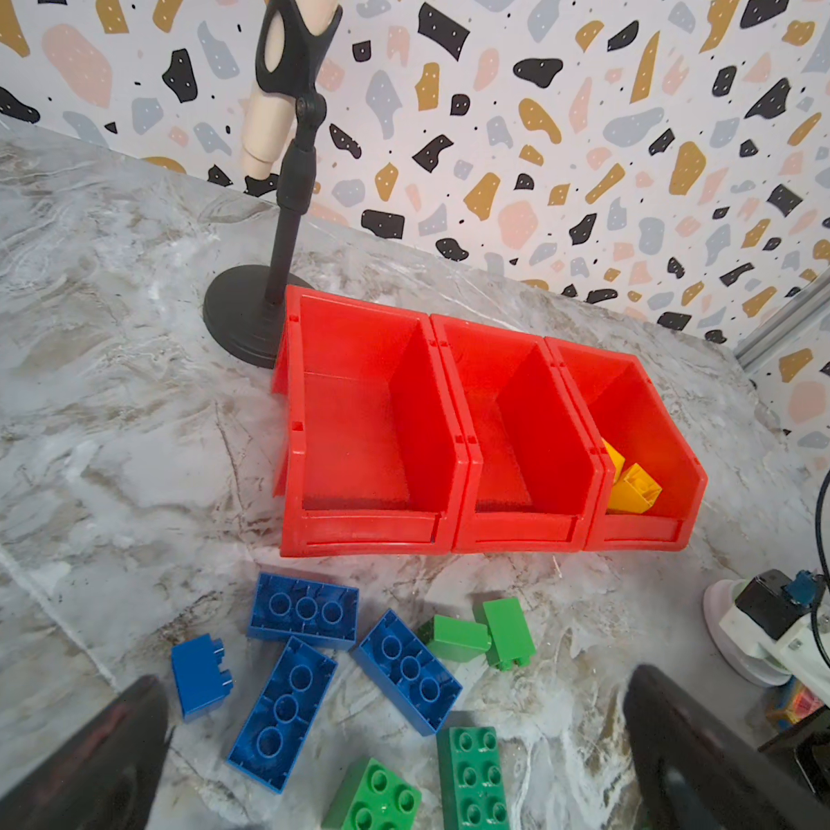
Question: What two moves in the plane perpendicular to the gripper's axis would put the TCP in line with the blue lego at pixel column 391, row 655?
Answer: 0.1 centimeters to the right, 15.7 centimeters down

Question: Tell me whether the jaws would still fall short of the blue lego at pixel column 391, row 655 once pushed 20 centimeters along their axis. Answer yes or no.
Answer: no

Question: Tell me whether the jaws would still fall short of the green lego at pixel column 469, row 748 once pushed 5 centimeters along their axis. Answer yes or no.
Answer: yes

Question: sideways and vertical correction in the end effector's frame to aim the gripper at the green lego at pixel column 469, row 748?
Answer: 4.6 centimeters to the right, 18.4 centimeters down

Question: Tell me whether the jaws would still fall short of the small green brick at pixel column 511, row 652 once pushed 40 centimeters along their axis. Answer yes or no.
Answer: no

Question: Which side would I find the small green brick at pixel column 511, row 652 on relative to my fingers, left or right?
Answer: right

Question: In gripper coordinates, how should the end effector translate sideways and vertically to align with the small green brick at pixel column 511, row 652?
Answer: 8.4 centimeters to the right, 18.0 centimeters down

